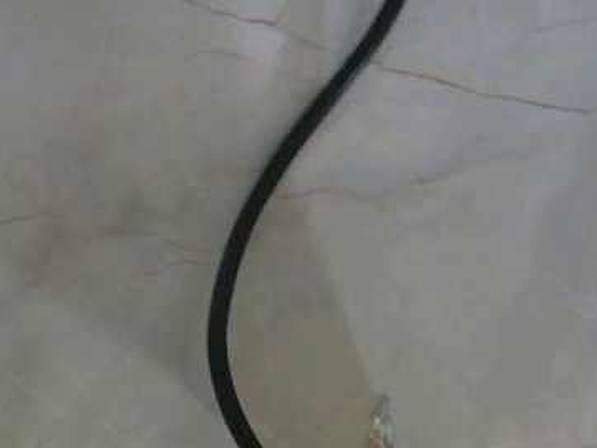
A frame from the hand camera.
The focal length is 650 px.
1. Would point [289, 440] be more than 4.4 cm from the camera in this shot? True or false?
true
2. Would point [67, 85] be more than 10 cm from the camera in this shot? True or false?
false
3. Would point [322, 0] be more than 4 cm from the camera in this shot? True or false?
true
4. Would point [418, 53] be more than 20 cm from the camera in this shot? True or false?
false
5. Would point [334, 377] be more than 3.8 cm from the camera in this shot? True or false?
true
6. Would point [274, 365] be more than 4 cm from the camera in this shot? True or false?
true
